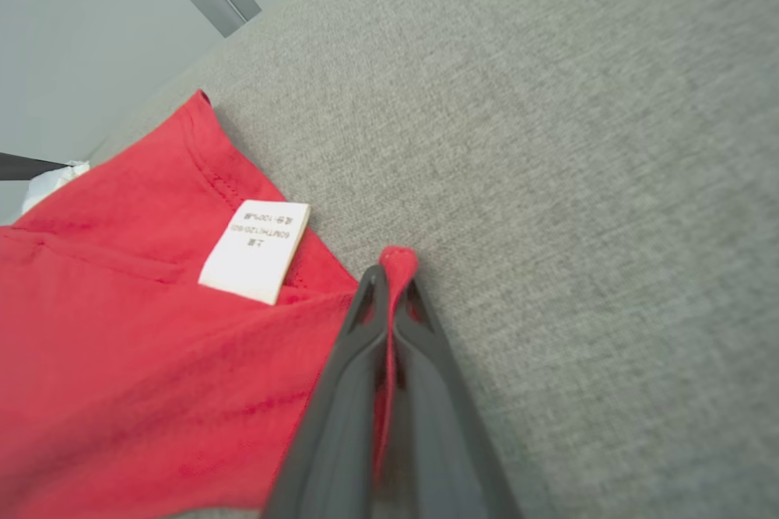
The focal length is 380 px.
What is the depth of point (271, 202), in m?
0.13
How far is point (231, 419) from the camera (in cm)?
9.4
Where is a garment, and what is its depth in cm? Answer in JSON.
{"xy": [147, 384], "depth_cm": 10.3}
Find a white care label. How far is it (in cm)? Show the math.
Location: (247, 262)
Opposite edges: (235, 293), (272, 201)
Size in pixels = √((272 − 235)² + (293 − 201)²) = 99 px
Actual size ≈ 3.2 cm
Depth = focal length × actual size / size in pixels = 380 × 3.2 / 99 = 12.3 cm
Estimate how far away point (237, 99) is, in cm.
18.2
